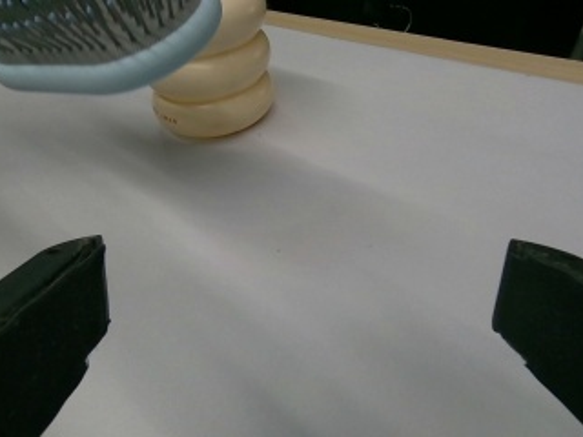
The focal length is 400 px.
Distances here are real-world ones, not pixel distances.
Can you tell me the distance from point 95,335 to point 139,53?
4.56 inches

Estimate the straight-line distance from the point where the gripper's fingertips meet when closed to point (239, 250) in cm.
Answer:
12.2

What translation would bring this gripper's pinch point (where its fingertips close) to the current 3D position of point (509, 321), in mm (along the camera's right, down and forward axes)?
(47, 16, -24)

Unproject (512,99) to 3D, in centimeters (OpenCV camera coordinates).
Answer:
(17.5, -9.5, 32.7)

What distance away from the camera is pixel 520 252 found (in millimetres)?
85

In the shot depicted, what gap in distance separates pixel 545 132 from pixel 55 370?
32.7 centimetres

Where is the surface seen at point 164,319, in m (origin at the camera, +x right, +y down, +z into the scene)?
(-0.065, 0.052, 0.199)

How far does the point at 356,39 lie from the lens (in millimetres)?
492

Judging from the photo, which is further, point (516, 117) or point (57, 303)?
point (516, 117)

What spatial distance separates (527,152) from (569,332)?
238 mm

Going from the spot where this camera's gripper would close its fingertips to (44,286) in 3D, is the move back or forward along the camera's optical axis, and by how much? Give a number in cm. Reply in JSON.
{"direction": "back", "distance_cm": 5.0}

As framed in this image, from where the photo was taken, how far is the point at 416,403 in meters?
0.165

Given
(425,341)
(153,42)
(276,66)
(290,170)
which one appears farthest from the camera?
(276,66)

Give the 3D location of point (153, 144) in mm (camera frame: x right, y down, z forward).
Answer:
(-114, -61, 319)

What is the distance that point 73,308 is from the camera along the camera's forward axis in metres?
0.070

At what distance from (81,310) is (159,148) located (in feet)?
0.860

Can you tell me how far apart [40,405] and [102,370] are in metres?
0.136

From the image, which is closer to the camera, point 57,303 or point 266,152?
point 57,303

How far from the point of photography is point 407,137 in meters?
0.300

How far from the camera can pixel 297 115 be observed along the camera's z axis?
334 millimetres

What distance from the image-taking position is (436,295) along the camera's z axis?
7.91 inches

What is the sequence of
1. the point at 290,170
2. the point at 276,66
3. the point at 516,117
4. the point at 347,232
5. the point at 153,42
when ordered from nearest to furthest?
the point at 153,42, the point at 347,232, the point at 290,170, the point at 516,117, the point at 276,66

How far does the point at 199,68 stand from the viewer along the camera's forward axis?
0.269m

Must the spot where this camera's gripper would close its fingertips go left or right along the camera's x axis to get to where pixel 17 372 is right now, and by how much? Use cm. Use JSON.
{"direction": "left", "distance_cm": 4.1}

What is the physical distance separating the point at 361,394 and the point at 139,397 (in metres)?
0.097

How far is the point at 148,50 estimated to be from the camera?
0.492ft

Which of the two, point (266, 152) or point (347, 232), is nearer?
point (347, 232)
